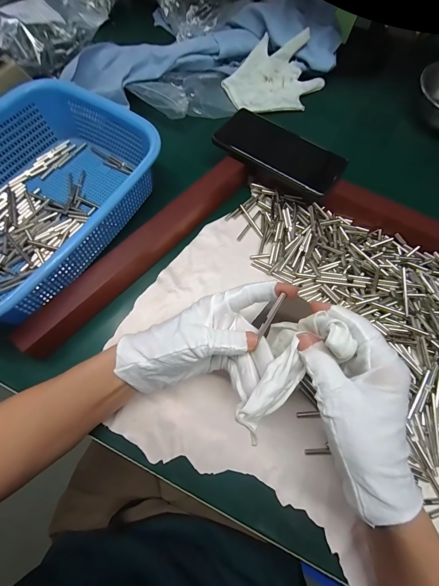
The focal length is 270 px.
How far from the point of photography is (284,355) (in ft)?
0.659

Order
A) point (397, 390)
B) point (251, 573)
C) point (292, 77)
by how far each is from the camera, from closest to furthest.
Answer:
point (397, 390), point (251, 573), point (292, 77)

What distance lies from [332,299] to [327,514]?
199mm

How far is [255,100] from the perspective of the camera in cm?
43.0

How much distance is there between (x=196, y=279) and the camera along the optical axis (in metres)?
0.321

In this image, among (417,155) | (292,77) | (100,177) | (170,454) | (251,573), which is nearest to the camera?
(170,454)

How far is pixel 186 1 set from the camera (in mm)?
446

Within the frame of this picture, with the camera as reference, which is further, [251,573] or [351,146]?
[351,146]

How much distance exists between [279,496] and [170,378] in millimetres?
145

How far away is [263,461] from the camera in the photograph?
9.98 inches

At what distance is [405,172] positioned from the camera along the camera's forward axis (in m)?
0.512

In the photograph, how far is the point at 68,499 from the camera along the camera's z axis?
0.385 meters

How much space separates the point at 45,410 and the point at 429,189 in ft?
2.196

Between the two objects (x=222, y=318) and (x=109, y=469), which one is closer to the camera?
(x=222, y=318)

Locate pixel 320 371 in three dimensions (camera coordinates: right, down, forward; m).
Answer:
(0.072, 0.056, 0.193)

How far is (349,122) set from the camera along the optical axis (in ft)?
1.710

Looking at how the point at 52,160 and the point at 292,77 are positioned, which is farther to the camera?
the point at 292,77

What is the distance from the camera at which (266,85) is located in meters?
0.438

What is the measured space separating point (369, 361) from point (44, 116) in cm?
47.0

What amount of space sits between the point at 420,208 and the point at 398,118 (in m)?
0.170

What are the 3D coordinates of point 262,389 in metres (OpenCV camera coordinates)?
(0.030, 0.067, 0.187)

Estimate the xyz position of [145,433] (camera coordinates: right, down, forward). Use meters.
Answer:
(-0.070, 0.134, 0.259)

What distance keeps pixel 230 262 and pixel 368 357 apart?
0.188 meters
